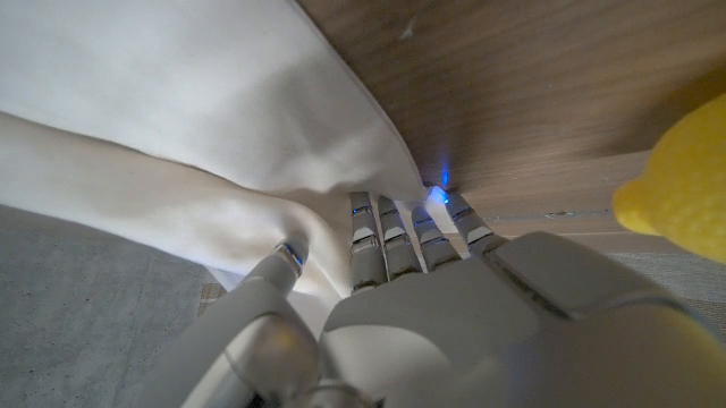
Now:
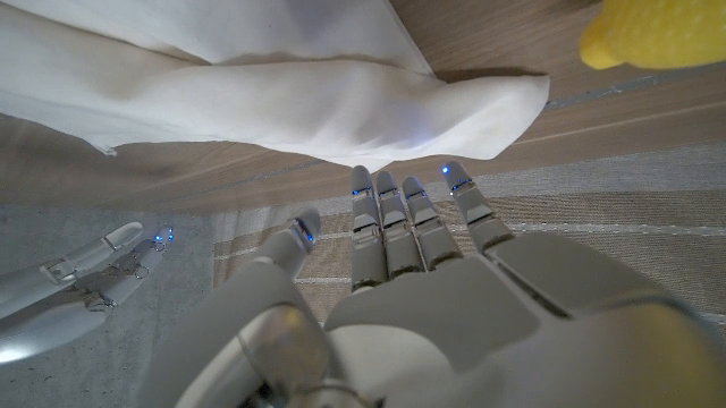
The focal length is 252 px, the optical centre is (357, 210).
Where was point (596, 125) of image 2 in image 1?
[609, 231]
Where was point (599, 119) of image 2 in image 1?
[613, 227]
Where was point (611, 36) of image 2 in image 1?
[657, 216]
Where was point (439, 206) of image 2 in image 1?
hidden
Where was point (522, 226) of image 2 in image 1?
hidden
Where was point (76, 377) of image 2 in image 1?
out of view
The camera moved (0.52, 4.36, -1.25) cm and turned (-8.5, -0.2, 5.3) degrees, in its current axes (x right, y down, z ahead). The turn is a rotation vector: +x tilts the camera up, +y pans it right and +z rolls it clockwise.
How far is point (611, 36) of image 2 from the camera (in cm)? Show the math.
In image 1: (657, 216)
Lens distortion: small, but non-square pixels can throw off triangulation
Estimated depth ≈ 10.3 cm
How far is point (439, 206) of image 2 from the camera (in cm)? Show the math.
In image 1: hidden, so can't triangulate
Estimated depth ≈ 54.1 cm
